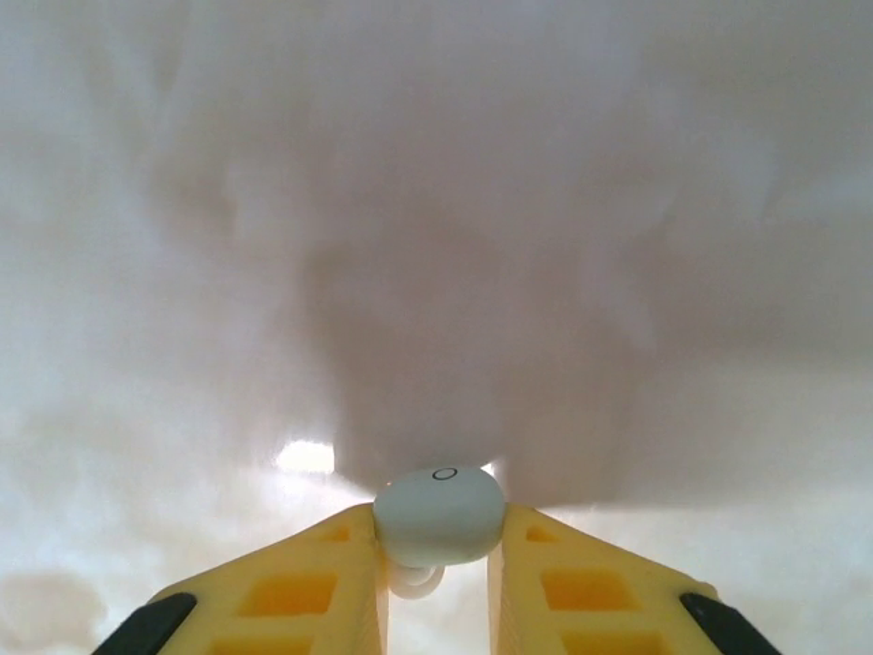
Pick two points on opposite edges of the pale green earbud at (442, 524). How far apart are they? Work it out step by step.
Physical size ≈ 1.5 cm
Edges: (428, 469), (452, 563)
Size in the image = sqrt((452 - 428)^2 + (563 - 469)^2) = 97 px
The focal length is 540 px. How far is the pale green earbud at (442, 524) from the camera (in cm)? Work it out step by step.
Depth = focal length * physical size / size in the image = 540 * 1.5 / 97 = 8.4 cm
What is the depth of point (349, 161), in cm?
7.9
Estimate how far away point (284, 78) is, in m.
0.075
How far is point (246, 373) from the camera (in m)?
0.094
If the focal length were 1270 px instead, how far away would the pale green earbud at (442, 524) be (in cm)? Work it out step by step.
Depth = focal length * physical size / size in the image = 1270 * 1.5 / 97 = 19.6 cm
